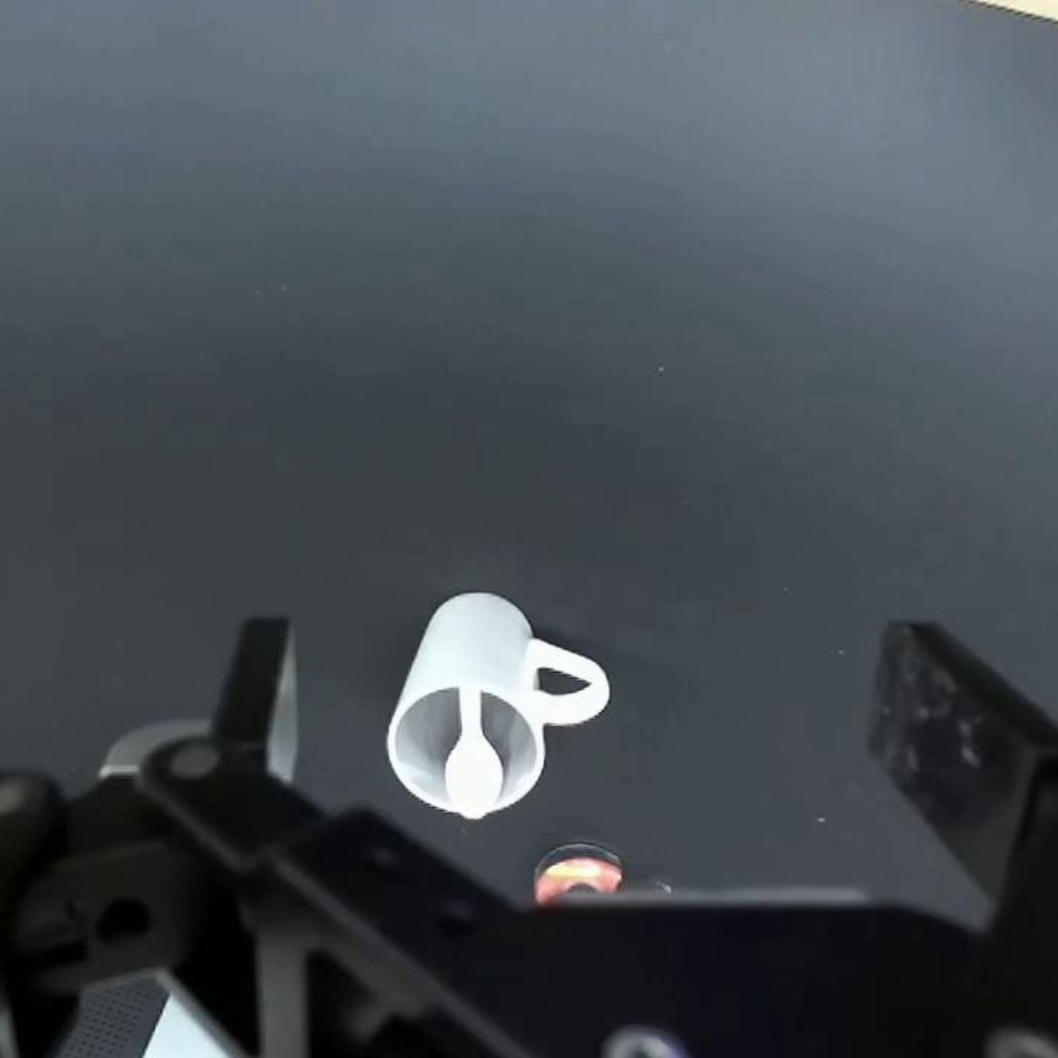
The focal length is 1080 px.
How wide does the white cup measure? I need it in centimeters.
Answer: Approximately 8.9 centimeters
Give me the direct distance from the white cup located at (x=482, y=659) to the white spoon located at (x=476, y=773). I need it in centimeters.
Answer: Approximately 6.6 centimeters
